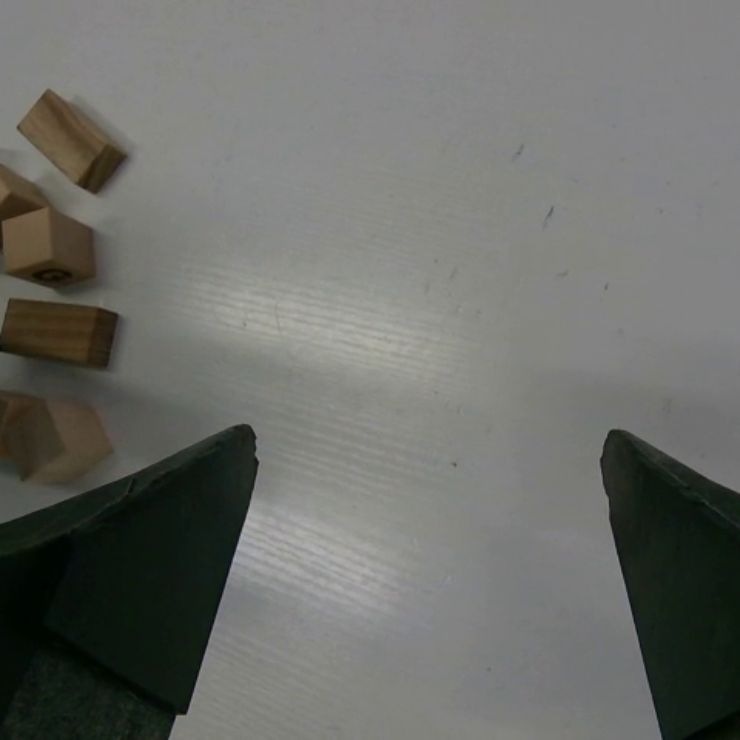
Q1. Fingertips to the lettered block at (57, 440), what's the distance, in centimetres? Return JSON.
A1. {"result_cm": 22.8}

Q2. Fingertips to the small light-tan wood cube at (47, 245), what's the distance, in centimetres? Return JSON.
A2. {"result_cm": 26.4}

